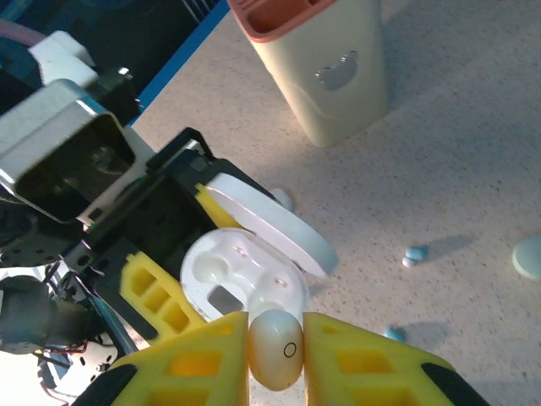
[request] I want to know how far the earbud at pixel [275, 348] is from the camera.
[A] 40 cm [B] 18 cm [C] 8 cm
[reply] C
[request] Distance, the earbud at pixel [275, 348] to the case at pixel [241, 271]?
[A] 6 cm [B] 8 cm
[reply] A
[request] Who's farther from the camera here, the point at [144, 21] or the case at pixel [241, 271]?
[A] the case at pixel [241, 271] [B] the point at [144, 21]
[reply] B
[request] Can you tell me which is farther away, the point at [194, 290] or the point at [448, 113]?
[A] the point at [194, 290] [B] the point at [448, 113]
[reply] B
